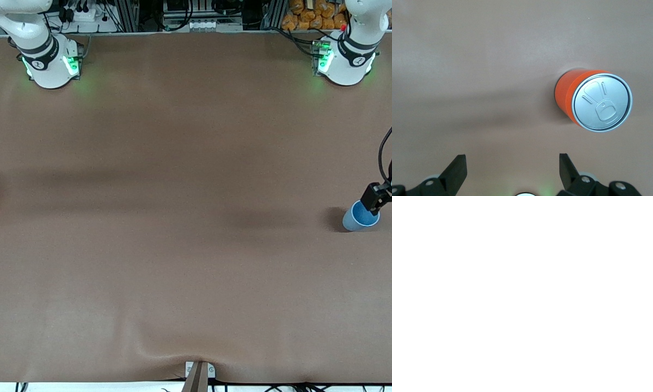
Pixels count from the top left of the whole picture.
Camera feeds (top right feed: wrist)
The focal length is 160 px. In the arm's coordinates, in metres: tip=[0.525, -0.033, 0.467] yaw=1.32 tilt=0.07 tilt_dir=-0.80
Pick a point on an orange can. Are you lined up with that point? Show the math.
Orange can: pixel (593, 100)
Where the gripper would land: (524, 92)
Offset right in the image ≈ 0.193 m
Offset up in the image ≈ 0.005 m, ignoring height (the point only appears below the landing spot because of the viewpoint)
Image right, in the arm's axes = (cos(yaw), sin(yaw)) = (cos(1.32), sin(1.32)) = (0.248, 0.969)
Image up, in the arm's axes = (-sin(yaw), cos(yaw)) = (-0.969, 0.248)
Move = offset right × image right + offset up × image up = 0.193 × (0.248, 0.969) + 0.005 × (-0.969, 0.248) = (0.043, 0.188) m
Target = tip + move = (0.525, -0.033) + (0.043, 0.188) = (0.568, 0.155) m
Length of the move = √(0.043² + 0.188²) = 0.193 m
Lined up (within 0.02 m)? 0.193 ≥ 0.02, so no
